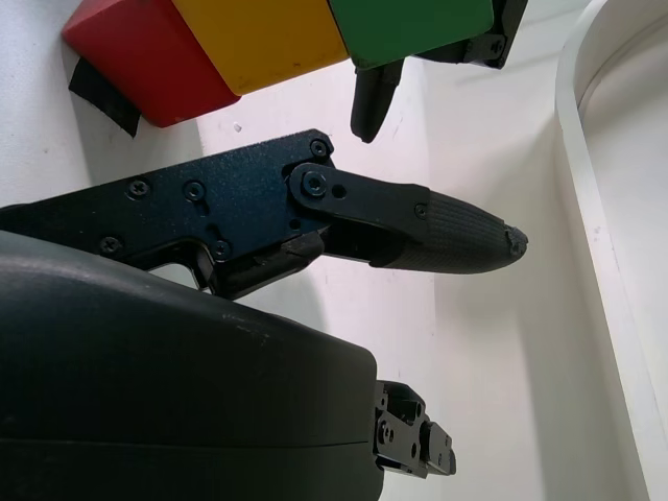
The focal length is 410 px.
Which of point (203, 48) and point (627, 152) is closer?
point (203, 48)

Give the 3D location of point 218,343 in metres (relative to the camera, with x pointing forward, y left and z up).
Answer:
(0.066, 0.020, -0.015)

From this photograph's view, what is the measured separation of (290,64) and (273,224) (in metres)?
0.085

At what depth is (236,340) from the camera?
68mm

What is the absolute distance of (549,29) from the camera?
84.5 cm

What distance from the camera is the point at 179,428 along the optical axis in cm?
6.0

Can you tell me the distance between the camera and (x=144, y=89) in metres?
0.161

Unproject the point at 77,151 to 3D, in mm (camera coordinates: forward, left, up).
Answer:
(148, 96, 36)

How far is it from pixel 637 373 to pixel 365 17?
0.553m

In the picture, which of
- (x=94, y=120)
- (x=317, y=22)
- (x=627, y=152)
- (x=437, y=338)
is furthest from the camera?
(x=627, y=152)

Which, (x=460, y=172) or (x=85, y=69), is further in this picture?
(x=460, y=172)

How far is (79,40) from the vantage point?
0.479ft

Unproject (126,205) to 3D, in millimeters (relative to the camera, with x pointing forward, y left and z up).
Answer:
(77, 41, 9)

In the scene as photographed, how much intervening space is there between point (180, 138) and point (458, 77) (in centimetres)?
81.8

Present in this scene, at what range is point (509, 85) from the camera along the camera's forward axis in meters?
0.829

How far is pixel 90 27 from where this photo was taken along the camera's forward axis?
14.2 cm

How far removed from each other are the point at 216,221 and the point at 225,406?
3.6cm

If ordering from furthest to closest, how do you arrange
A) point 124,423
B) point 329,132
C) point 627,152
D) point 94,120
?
1. point 627,152
2. point 329,132
3. point 94,120
4. point 124,423

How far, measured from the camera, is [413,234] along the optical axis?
95 mm

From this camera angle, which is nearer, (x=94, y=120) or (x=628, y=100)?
(x=94, y=120)

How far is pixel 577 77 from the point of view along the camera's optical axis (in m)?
0.725

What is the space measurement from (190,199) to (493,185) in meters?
0.762
